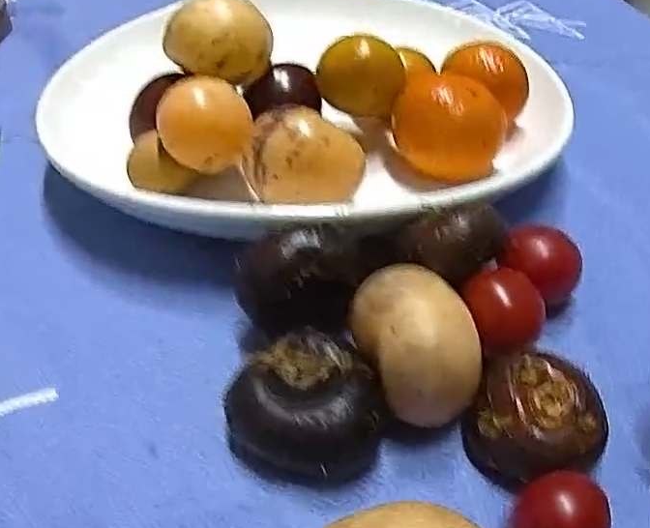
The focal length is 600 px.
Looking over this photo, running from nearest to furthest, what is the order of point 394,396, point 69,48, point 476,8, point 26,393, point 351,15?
point 394,396
point 26,393
point 351,15
point 69,48
point 476,8

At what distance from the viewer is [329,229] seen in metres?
0.182

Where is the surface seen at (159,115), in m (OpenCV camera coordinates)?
(-0.062, -0.058, 0.214)

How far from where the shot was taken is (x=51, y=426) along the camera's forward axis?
0.171 m

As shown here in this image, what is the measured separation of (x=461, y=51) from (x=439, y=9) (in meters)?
0.107

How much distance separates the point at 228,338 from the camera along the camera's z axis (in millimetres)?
197

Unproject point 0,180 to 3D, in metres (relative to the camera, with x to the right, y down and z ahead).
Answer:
(-0.171, -0.054, 0.282)

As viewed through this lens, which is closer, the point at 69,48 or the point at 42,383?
the point at 42,383

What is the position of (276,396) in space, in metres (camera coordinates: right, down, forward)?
(-0.013, 0.034, 0.154)

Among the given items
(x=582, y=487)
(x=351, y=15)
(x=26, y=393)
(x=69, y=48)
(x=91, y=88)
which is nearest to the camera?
(x=582, y=487)

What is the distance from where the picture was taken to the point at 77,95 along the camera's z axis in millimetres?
284

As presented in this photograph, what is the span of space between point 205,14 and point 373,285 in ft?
0.452

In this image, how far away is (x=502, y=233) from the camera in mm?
190

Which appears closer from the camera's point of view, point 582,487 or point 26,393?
point 582,487

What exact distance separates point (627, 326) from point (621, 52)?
336mm

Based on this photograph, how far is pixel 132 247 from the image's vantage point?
234 mm

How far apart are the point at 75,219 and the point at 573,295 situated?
21.1cm

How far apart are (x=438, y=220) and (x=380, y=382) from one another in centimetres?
5.9

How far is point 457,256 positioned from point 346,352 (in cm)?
4.7

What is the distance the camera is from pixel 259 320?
18.3 cm

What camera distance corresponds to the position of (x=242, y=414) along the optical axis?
0.154m

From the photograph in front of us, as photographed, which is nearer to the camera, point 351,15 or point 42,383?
point 42,383

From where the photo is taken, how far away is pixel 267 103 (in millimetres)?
252
